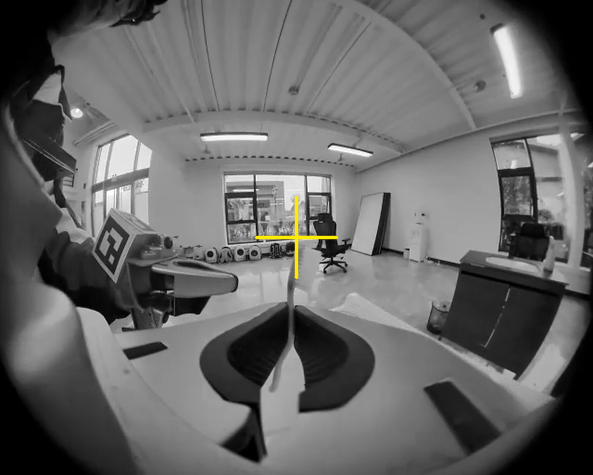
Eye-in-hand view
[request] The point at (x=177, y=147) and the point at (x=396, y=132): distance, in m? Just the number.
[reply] 4.39
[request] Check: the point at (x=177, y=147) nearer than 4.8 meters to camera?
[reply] Yes
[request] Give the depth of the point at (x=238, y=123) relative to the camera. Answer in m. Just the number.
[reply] 1.86
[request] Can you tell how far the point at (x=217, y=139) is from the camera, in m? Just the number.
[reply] 1.75
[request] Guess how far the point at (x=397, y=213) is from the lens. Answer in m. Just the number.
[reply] 3.04
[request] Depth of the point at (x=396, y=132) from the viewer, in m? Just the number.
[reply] 2.01
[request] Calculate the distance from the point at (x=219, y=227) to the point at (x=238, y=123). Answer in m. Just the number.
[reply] 2.42
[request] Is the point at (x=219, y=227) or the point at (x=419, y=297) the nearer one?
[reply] point at (x=419, y=297)
